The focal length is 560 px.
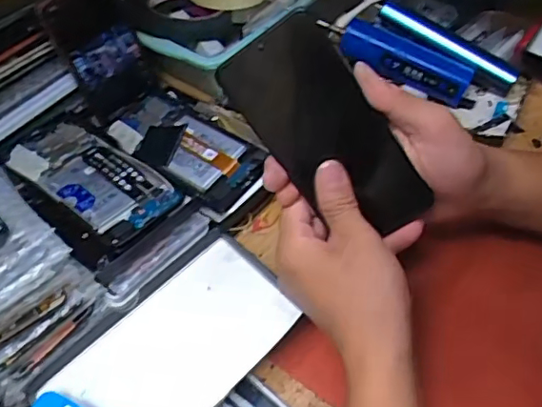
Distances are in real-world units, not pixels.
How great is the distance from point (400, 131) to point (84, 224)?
0.835 ft

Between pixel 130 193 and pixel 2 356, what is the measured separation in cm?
15.2

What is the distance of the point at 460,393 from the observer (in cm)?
37.9

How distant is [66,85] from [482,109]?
0.391 m

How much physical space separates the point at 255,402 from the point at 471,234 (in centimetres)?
21.1

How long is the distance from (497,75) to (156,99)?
12.89 inches

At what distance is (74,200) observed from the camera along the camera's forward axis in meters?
0.456

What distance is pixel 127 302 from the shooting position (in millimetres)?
423

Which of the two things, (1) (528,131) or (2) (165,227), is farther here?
(1) (528,131)

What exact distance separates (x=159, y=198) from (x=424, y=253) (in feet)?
0.709

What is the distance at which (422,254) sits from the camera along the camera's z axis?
16.98 inches

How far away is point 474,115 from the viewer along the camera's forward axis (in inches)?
20.77

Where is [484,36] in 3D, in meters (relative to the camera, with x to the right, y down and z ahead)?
(0.279, -0.218, 0.723)

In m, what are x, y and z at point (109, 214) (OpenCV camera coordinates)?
(-0.128, 0.009, 0.448)

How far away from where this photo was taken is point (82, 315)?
410 mm

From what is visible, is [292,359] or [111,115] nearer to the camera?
[292,359]

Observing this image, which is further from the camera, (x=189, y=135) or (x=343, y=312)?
(x=189, y=135)

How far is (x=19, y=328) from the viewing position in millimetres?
371

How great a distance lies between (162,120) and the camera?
1.738 feet

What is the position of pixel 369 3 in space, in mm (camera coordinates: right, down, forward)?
(98, -199, 554)

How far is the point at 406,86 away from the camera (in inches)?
21.21

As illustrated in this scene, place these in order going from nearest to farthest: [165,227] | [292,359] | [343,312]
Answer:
[343,312] → [292,359] → [165,227]

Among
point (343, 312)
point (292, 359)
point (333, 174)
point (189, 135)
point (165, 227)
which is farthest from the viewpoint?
point (189, 135)
